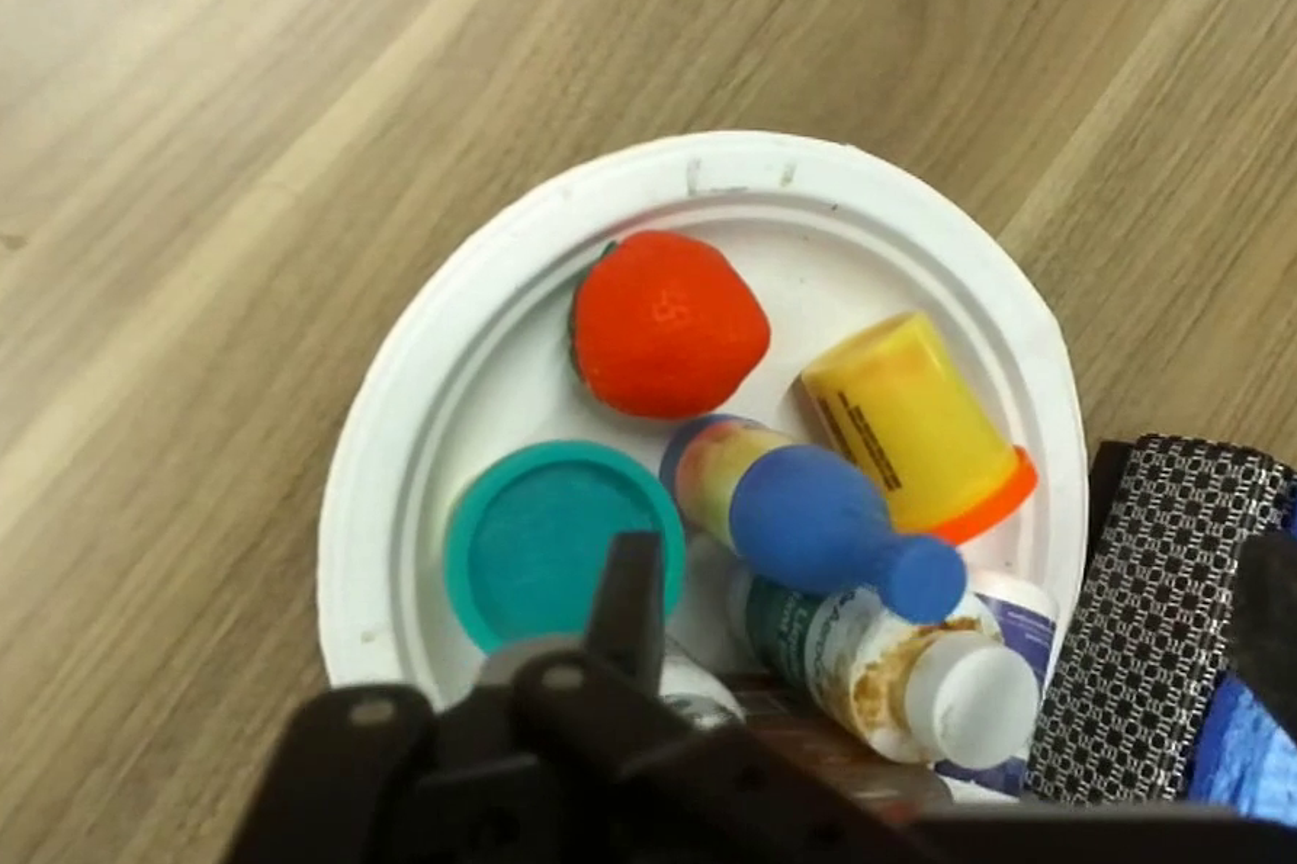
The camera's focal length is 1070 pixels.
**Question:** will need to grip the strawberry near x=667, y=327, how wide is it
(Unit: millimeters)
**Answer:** 44 mm

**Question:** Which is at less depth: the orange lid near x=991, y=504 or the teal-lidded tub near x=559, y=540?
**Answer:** the teal-lidded tub

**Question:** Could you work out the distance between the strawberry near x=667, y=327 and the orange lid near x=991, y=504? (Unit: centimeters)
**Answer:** 9.6 cm

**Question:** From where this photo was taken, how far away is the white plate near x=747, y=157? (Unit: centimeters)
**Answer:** 26.7 cm

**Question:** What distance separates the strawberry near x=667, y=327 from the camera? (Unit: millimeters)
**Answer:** 240 mm

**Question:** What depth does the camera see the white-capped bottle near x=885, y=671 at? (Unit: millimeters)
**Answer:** 229 mm

